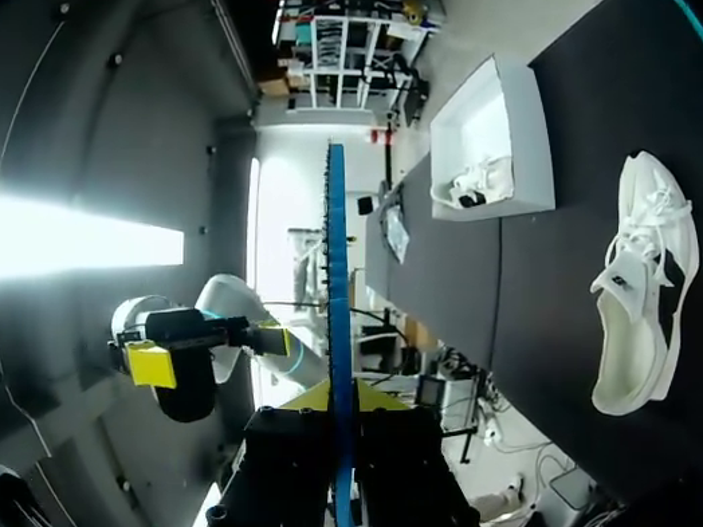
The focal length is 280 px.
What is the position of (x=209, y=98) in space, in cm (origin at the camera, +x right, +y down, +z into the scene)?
(-230.1, -276.9, 369.7)

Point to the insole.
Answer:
(338, 299)

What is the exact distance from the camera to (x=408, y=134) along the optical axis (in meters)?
3.907

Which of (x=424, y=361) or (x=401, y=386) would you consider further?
(x=424, y=361)

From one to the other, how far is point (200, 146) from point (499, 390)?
4.802 meters

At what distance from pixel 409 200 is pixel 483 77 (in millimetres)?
876

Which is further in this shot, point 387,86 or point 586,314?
point 387,86

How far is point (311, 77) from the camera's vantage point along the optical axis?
3561mm

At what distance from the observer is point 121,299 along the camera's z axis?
2.232 meters

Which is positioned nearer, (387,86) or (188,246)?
(387,86)

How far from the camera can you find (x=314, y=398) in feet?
0.288

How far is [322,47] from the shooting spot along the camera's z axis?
111.31 inches

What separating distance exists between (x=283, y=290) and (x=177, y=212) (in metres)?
2.136

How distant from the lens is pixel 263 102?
456.0 cm

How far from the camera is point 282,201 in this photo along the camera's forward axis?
4.647 meters

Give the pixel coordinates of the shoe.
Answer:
(647, 286)

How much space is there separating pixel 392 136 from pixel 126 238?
4.497 m

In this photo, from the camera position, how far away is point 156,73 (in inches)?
86.62

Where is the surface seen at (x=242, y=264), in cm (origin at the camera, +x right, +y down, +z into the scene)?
(-185.8, 0.7, 459.7)
